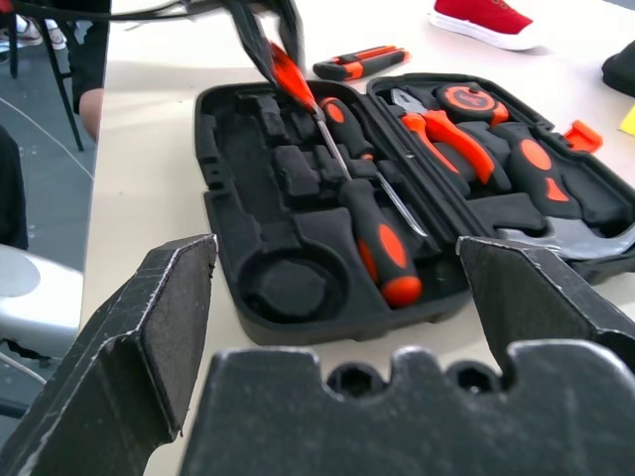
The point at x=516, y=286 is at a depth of 8 centimeters.
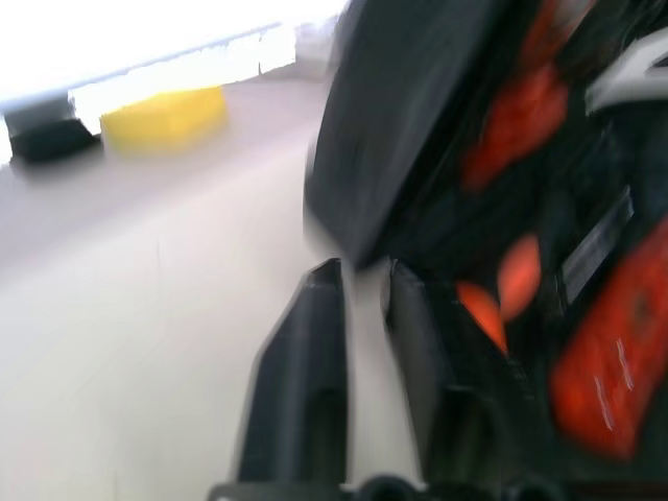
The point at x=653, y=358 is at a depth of 11 centimeters.
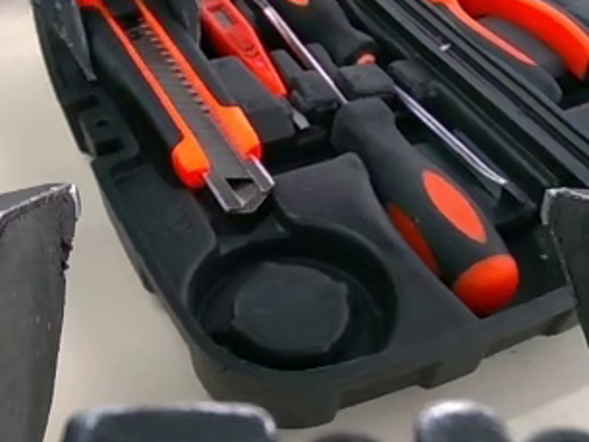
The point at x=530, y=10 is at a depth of 33 centimeters.
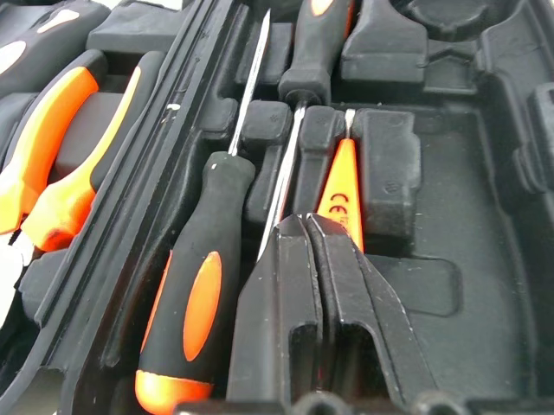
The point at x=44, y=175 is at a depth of 13 centimeters.
